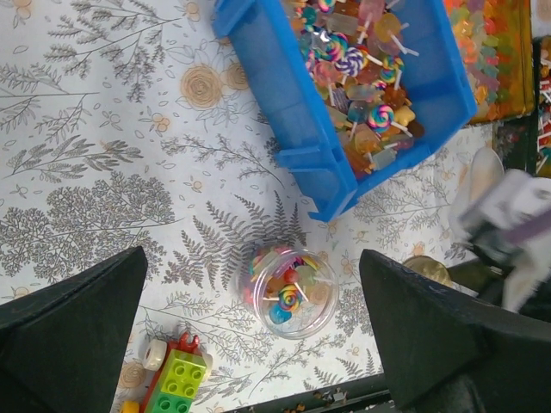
Checking: how far is the point at (548, 28) from my camera right now? Tell me briefly.
Roughly 53.3 centimeters.

If you stretched a string from the point at (58, 360) straight to the blue bin at (293, 129), how long would it be? Tell me briefly.
I get 28.2 centimeters.

The point at (183, 390) or the candies at (357, 82): which one is farther away from the camera? Tell me briefly.
That's the candies at (357, 82).

Depth check: is the blue bin at (293, 129) in front of the point at (339, 256) from the camera's point of view? (Y/N)
Y

If I'm looking through this camera, how far away is the point at (515, 373)? Tell me briefly.
That's 6.2 centimeters.

I'd like to know the distance between the point at (485, 145) and the point at (515, 373). Tell me briefly.
Straight line: 51.5 centimeters.

More than 25 centimeters between the camera and the point at (226, 29)? (Y/N)
Y

